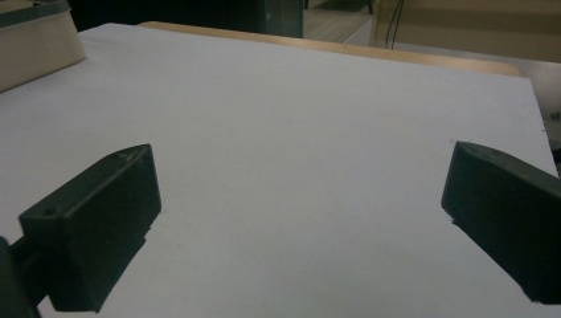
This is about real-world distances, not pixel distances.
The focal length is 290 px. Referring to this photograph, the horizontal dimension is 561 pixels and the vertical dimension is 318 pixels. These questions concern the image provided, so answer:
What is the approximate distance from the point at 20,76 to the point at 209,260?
435mm

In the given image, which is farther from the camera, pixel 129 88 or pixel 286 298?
pixel 129 88

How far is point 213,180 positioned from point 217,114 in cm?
10.9

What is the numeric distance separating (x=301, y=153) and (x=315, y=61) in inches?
8.66

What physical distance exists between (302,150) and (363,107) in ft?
0.336

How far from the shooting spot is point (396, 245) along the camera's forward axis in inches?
7.40

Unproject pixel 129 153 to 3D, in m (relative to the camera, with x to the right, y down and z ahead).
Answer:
(-0.040, -0.002, 0.077)

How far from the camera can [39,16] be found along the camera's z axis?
0.407m

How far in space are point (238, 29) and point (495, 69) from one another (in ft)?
4.648

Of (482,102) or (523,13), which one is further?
(523,13)

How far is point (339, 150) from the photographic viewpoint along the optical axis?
26.8cm

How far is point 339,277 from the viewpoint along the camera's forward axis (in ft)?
0.569

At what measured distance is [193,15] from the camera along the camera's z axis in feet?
4.814

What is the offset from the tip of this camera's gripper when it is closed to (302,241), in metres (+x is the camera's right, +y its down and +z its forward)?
(0.006, 0.050, 0.082)

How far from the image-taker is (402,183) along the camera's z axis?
0.758 feet

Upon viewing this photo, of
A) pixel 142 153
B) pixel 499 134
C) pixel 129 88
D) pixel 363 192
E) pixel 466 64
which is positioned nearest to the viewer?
pixel 142 153

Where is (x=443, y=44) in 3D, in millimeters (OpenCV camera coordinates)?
(787, -549, 1372)

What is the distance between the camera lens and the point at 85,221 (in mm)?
57

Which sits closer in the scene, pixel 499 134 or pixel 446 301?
pixel 446 301

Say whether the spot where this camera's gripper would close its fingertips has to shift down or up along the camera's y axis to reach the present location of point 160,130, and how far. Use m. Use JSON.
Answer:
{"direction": "up", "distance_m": 0.037}

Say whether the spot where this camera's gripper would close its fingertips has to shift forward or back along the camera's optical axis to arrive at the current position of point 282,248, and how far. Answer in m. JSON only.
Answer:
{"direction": "forward", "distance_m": 0.079}

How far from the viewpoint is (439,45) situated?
1.382 meters

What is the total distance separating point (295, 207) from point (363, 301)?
79 millimetres

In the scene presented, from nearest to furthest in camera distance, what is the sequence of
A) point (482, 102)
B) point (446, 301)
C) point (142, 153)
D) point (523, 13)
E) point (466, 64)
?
point (142, 153), point (446, 301), point (482, 102), point (466, 64), point (523, 13)

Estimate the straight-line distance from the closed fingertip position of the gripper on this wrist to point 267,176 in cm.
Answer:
13.5

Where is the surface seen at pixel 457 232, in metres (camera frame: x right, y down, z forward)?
(0.120, 0.050, 0.193)

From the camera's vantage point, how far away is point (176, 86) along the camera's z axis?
0.390 m
